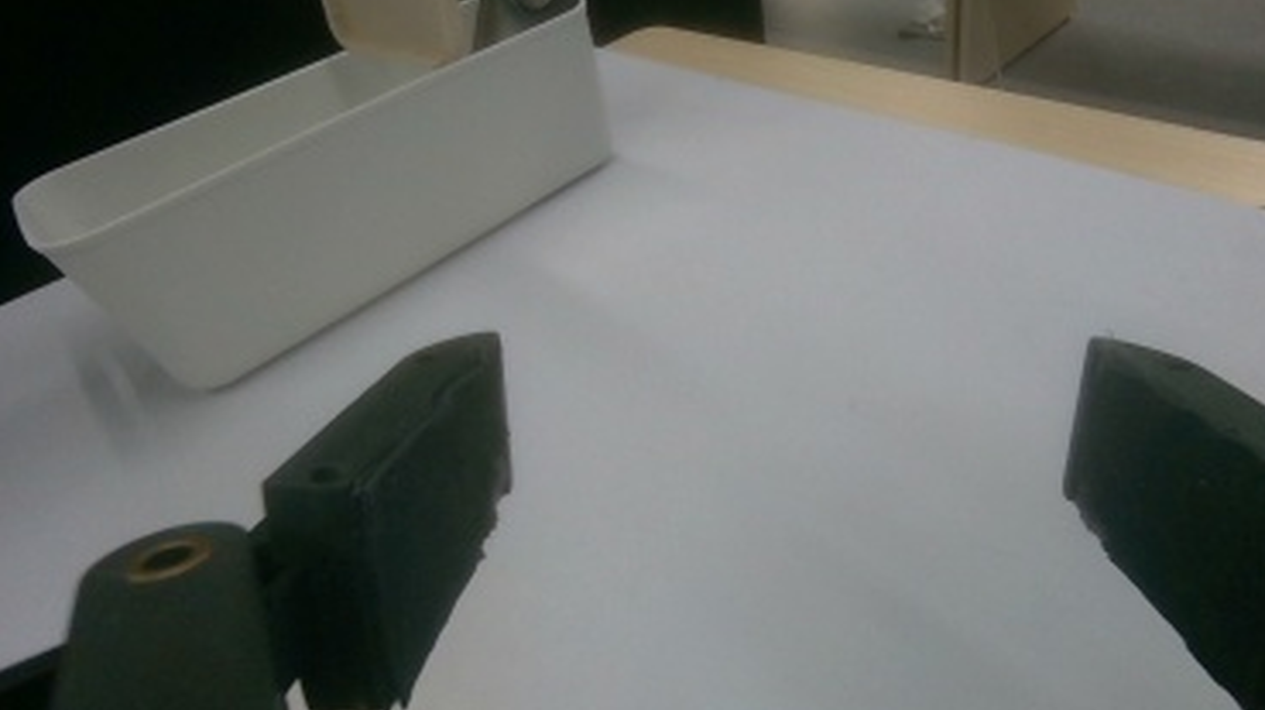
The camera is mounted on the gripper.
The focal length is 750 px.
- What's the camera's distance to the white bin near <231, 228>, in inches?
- approx. 13in
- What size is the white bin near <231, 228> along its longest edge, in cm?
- approx. 26cm
